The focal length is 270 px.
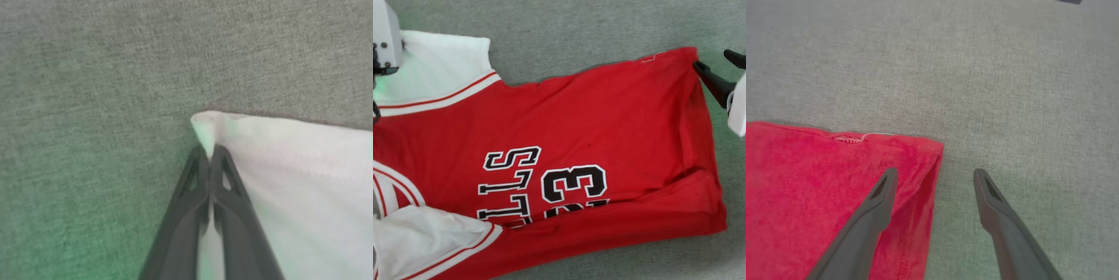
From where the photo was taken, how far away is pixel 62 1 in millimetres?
78

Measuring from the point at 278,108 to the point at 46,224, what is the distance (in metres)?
0.077

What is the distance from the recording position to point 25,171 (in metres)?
0.081

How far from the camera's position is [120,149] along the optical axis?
82mm

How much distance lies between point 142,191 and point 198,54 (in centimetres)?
4.4

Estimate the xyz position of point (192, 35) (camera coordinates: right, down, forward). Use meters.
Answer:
(0.002, -0.031, 0.080)

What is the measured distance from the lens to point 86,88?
80 mm

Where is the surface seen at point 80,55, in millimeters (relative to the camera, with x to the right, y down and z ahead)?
(-30, -24, 79)

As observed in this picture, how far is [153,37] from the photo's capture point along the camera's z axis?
0.079m

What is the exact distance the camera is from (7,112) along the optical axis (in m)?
0.080

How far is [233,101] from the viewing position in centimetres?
8.2

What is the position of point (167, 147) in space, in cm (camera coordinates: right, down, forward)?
(-0.5, 0.2, 8.3)

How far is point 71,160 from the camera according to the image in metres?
0.081

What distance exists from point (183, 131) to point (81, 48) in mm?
37

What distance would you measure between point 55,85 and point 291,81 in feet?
0.229

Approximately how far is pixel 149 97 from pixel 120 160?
0.020m

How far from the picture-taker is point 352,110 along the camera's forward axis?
8.5cm

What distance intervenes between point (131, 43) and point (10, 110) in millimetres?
38
